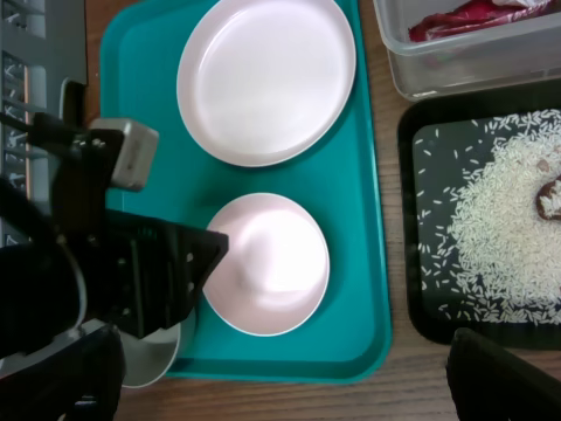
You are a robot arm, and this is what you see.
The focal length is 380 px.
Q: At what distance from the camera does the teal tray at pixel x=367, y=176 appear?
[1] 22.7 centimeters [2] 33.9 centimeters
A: 2
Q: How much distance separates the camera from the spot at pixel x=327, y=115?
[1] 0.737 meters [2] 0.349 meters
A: 2
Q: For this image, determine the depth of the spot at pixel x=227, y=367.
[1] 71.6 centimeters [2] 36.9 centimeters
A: 2
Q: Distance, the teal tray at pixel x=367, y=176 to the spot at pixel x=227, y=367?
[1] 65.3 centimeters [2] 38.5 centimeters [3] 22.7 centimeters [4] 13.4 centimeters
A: 3
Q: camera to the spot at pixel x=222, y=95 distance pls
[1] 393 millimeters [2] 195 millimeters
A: 1
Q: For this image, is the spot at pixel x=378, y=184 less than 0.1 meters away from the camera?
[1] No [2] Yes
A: 1
